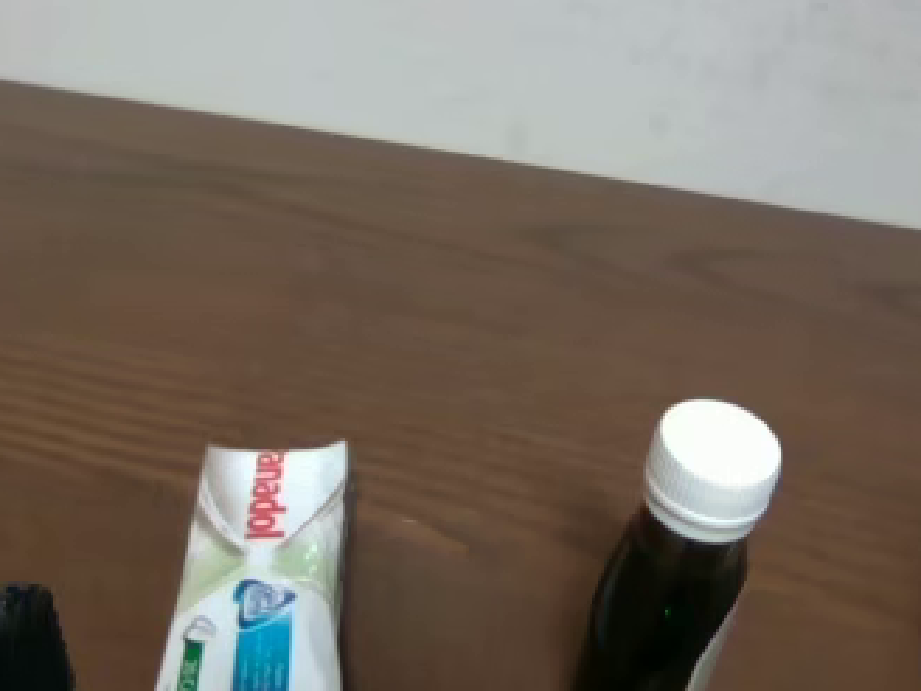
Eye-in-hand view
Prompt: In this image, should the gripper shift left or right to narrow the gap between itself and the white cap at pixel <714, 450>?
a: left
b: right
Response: b

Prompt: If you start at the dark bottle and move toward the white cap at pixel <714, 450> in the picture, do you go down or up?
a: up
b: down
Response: a

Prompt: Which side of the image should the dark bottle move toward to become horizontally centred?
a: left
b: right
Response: a

